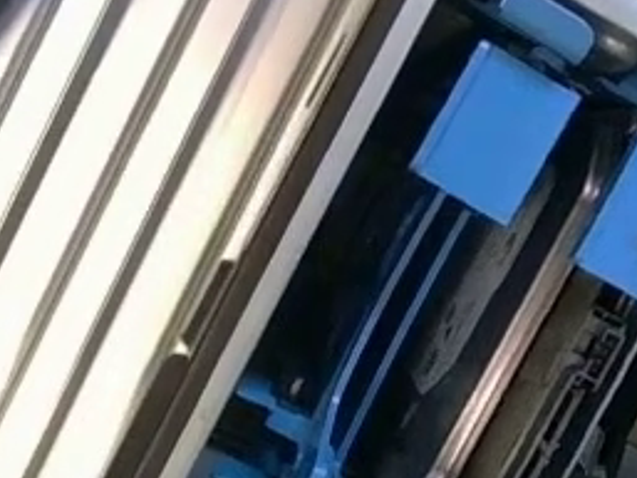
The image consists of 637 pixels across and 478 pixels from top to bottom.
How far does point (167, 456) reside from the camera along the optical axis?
0.160 metres

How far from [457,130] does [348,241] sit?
0.045 m

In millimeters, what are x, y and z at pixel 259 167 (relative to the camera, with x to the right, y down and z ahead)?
(-19, -24, 332)

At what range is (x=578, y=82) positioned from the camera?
0.193 meters

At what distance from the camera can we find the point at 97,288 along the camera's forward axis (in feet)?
1.095

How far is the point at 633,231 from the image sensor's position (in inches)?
6.79

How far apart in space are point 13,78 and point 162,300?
8.6 cm

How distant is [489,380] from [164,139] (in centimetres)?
17.8

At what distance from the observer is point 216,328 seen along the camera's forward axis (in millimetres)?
159

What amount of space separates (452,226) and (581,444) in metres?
0.054

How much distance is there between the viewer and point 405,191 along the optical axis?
197 millimetres

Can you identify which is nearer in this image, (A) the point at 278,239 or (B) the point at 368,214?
(A) the point at 278,239

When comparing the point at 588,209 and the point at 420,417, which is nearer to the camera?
the point at 588,209

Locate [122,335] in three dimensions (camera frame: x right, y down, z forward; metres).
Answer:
(-0.065, 0.033, 0.335)

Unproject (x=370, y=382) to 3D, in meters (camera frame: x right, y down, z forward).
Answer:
(0.012, 0.032, 0.214)

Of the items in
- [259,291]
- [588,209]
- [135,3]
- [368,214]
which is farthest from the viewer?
[135,3]

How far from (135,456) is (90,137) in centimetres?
17.6

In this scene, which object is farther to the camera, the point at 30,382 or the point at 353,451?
the point at 30,382

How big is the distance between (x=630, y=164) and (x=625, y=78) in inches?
0.94

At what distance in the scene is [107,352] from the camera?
0.336 m

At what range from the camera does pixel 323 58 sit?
0.331 metres

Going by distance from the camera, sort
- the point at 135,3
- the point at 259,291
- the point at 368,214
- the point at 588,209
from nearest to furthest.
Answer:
the point at 259,291 < the point at 588,209 < the point at 368,214 < the point at 135,3

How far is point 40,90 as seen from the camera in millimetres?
327
